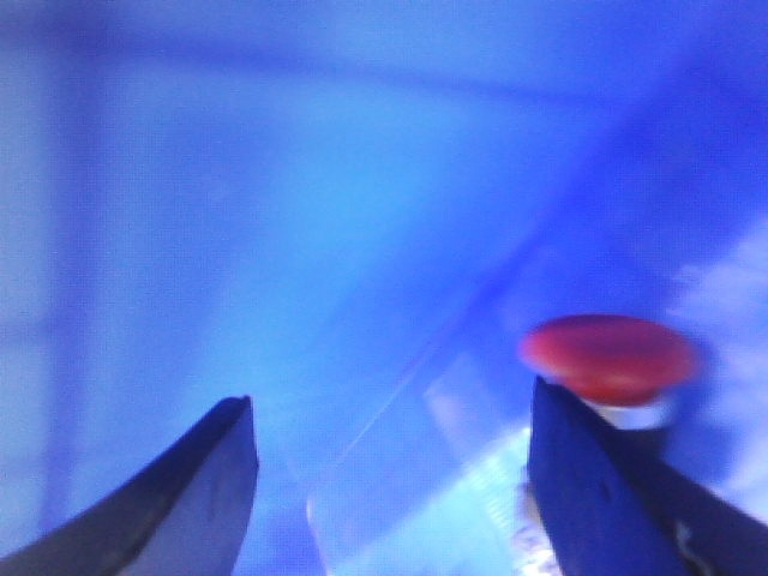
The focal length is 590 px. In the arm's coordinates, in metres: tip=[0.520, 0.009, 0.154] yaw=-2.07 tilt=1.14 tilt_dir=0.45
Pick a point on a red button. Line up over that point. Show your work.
Red button: pixel (617, 360)
Spot straight below the gripper: (659, 421)
Offset right in the picture ≈ 0.010 m, ignoring height (the point only appears left of the landing spot because of the viewpoint)
Offset up in the picture ≈ 0.015 m
Picture right, in the arm's axes = (cos(yaw), sin(yaw)) = (cos(-2.07), sin(-2.07)) = (-0.479, -0.878)
Picture up, in the arm's axes = (-sin(yaw), cos(yaw)) = (0.878, -0.479)
Move = offset right * picture right + offset up * picture up = 0.010 * (-0.479, -0.878) + 0.015 * (0.878, -0.479) = (0.008, -0.016) m
Goal = tip + move = (0.520, 0.009) + (0.008, -0.016) = (0.528, -0.007) m
Distance to move = sqrt(0.008^2 + (-0.016)^2) = 0.018 m
Lined up to begin with (within 0.02 m)? 0.018 < 0.02, so yes
